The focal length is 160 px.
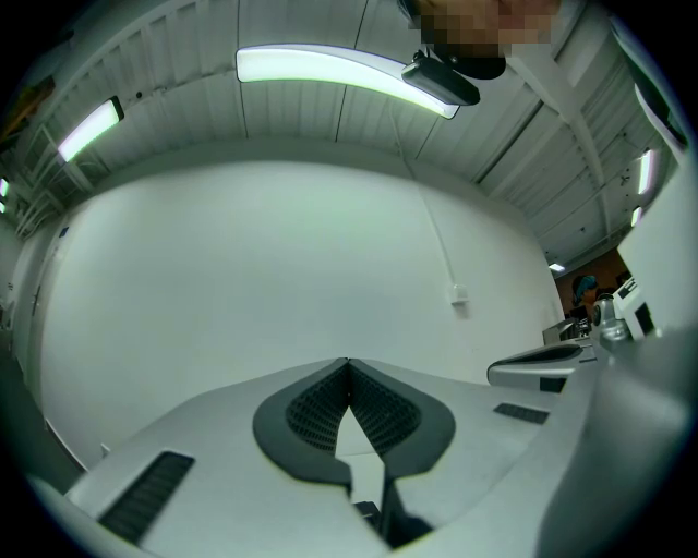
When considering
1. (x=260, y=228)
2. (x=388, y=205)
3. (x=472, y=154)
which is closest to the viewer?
(x=260, y=228)

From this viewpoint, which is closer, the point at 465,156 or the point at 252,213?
the point at 252,213

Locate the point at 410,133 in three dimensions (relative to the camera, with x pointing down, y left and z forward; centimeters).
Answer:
(-130.5, -54.7, 113.5)

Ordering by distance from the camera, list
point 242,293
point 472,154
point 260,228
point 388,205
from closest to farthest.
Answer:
point 242,293 → point 260,228 → point 388,205 → point 472,154

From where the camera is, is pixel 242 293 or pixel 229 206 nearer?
pixel 242 293

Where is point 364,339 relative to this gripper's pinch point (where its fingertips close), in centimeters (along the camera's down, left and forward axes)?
(17.6, -5.1, 49.2)

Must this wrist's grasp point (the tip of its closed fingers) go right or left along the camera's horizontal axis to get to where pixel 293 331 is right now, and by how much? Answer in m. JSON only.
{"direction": "left", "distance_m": 0.210}

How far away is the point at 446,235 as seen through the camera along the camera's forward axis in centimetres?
91.5

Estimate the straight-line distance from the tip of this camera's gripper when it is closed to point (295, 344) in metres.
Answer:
0.518

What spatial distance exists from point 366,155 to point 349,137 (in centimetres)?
28.5

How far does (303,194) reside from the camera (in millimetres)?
829

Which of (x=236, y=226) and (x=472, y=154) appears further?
(x=472, y=154)

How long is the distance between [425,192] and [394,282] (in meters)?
0.822

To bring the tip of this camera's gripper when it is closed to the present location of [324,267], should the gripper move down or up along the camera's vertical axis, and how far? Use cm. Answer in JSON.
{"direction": "up", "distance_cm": 10.3}

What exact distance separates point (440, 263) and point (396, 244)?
263 mm

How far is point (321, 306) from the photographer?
621 millimetres

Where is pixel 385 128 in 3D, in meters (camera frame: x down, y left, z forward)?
(-1.294, -0.308, 1.096)

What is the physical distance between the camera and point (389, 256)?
0.769 meters

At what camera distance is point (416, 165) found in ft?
4.002

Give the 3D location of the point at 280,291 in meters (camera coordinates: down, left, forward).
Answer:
(0.048, 0.267, 0.614)

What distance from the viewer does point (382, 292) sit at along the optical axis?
689 millimetres

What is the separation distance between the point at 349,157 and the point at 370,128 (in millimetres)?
415

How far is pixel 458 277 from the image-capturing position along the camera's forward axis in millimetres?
804

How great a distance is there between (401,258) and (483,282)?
576mm

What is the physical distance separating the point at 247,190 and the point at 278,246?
46.1 centimetres

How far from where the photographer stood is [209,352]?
1.553ft

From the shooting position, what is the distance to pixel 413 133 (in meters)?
1.134
